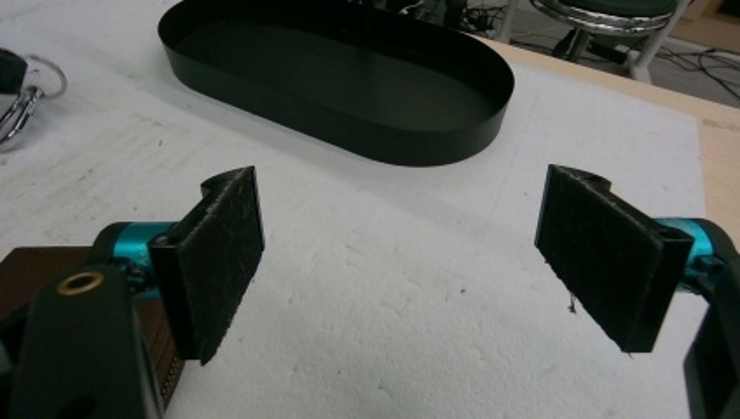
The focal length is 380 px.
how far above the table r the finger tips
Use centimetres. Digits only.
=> 8.3
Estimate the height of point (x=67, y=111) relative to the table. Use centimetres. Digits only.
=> 0.0
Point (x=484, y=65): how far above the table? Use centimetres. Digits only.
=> 1.8
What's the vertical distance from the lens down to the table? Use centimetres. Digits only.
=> 17.1
